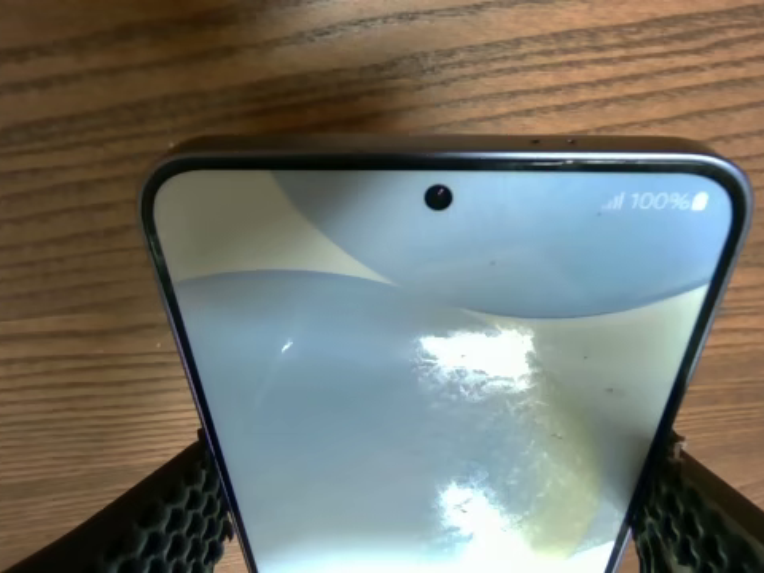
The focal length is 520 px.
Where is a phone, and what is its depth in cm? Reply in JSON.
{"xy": [443, 293], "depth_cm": 6.9}
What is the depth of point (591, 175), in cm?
6.1
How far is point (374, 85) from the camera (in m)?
0.148
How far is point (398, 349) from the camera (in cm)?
7.4
